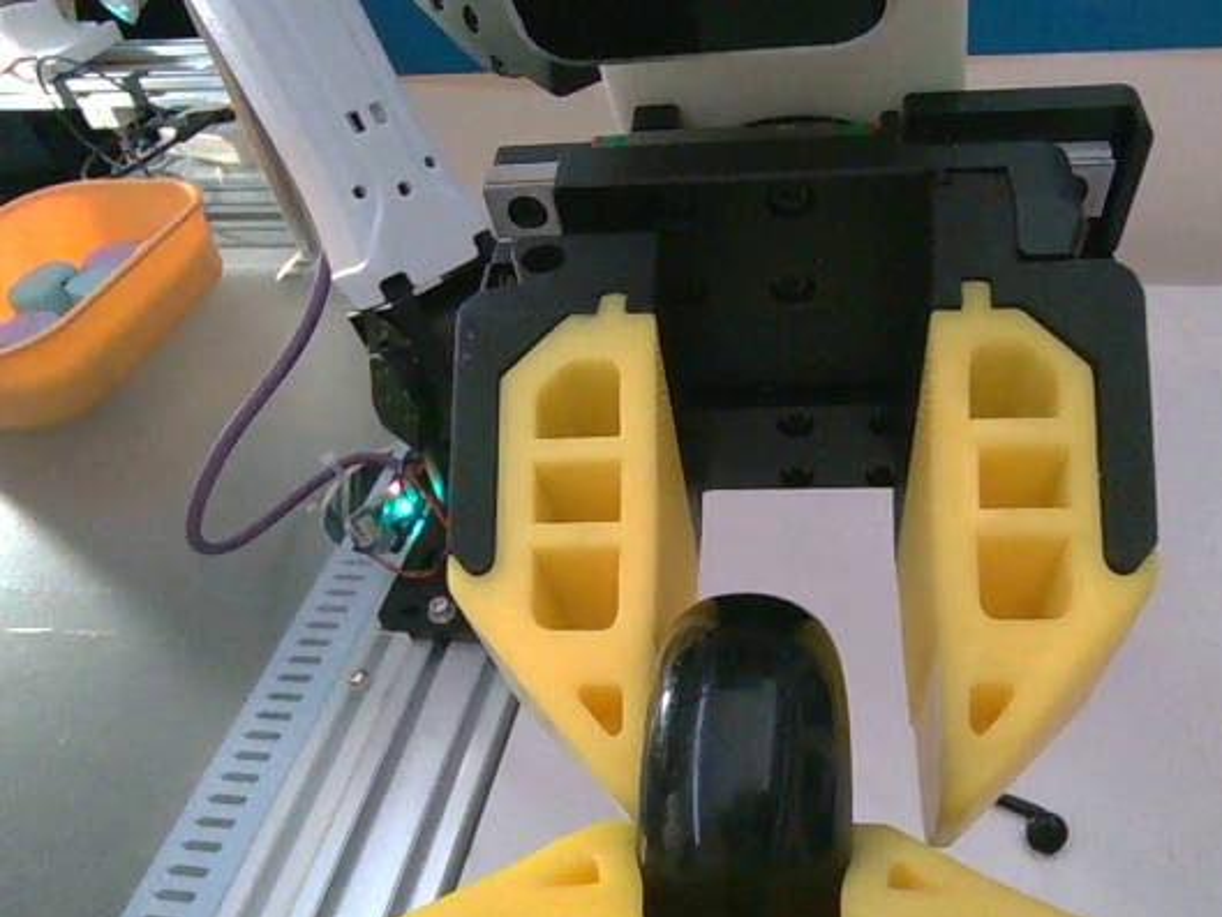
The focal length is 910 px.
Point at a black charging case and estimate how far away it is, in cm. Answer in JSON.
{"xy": [740, 740], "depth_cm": 7.9}
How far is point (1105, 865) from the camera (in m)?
0.350
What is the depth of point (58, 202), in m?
0.694
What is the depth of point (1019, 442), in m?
0.107
